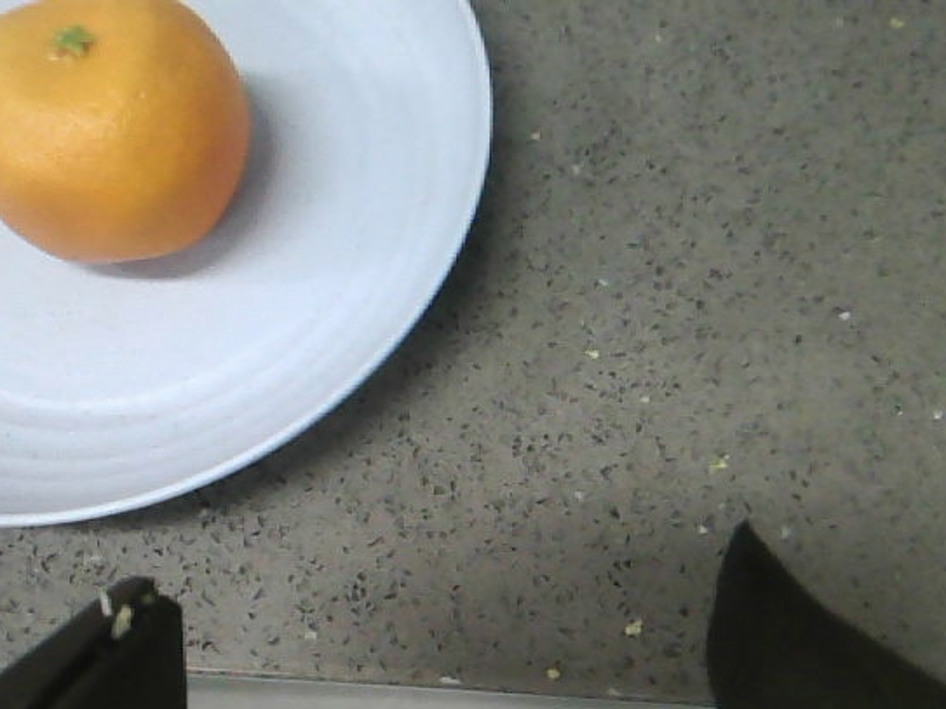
Taken left-right from the claw, the orange at <101, 112> is located 8 cm left.
Moving straight along its axis, the tool tip reaches the level of the plate at <51, 391> after 12 cm.
The photo places the orange at <101, 112> at a depth of 20 cm.
In the photo, the plate at <51, 391> is found to the left of the gripper.
In the tool frame, the up-or-down offset from the tool line to the orange at <101, 112> is 6 cm up.
